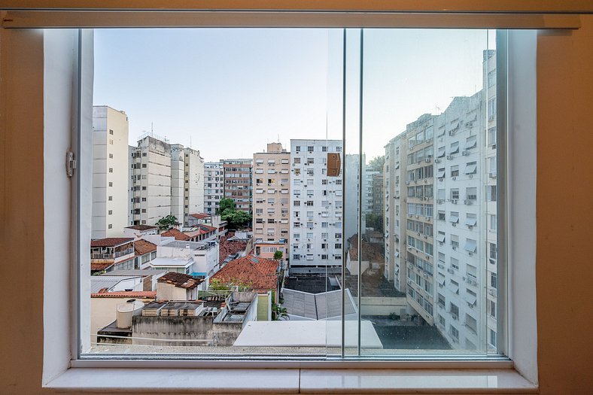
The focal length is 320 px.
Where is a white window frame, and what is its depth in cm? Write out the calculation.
Pixel: (287, 369)
Edges: (46, 279), (531, 279)
Size in pixels = 531 - 46 = 485 px
Actual size ≈ 148.1 cm
Distance from the camera = focal length · actual size / size in pixels = 320 · 148.1 / 485 = 97.7 cm
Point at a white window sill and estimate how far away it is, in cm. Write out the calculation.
Pixel: (286, 379)
Edges: (49, 383), (534, 387)
Size in pixels = √((534 - 49)² + (387 - 383)²) = 485 px
Actual size ≈ 145.5 cm
Distance from the camera = focal length · actual size / size in pixels = 320 · 145.5 / 485 = 96.0 cm
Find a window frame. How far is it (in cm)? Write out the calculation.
Pixel: (457, 366)
Edges: (47, 358), (532, 230)
Size in pixels = √((532 - 47)² + (358 - 230)²) = 502 px
Actual size ≈ 155.6 cm
Distance from the camera = focal length · actual size / size in pixels = 320 · 155.6 / 502 = 99.2 cm
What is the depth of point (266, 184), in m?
1.158
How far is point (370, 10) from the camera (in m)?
0.893
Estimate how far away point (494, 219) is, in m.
1.051
